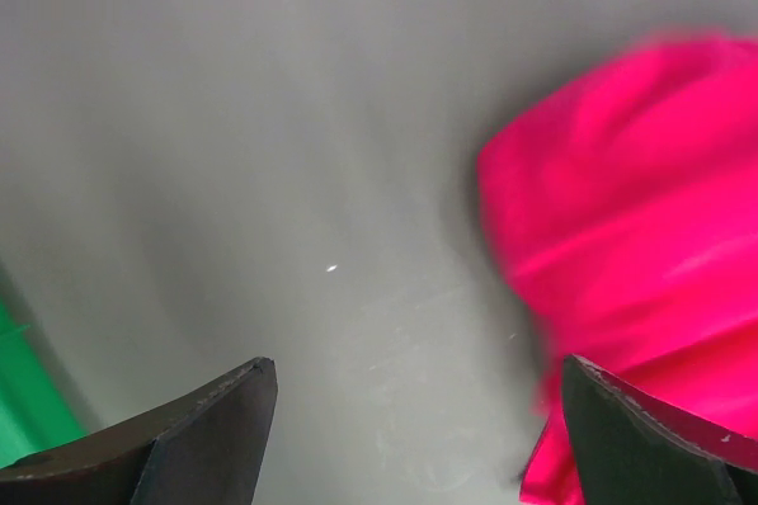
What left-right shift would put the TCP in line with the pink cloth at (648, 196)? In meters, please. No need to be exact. 0.11 m to the right
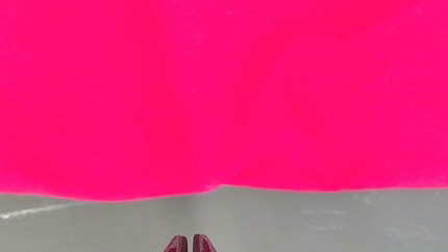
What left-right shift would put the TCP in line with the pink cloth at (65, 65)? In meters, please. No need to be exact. 0.05 m to the left
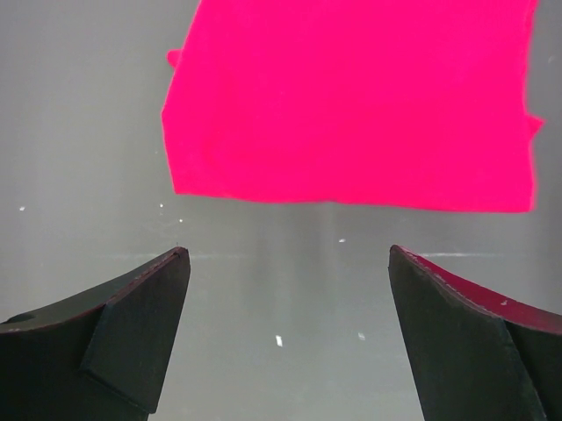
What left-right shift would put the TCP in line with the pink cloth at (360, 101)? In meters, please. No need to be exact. 0.05 m to the right
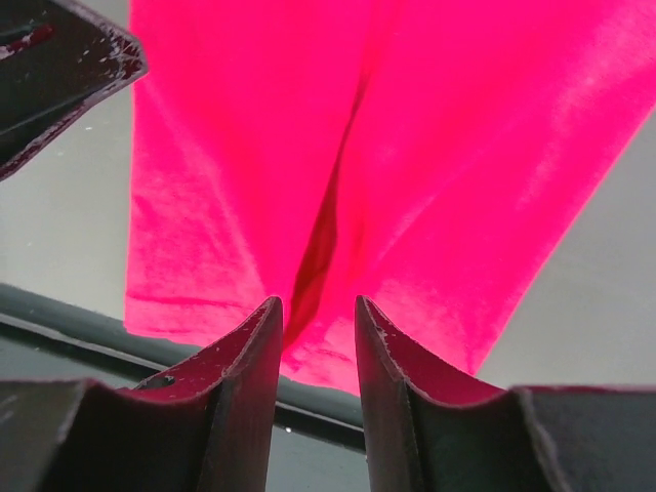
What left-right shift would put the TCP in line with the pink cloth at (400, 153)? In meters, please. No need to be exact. 0.04 m to the right
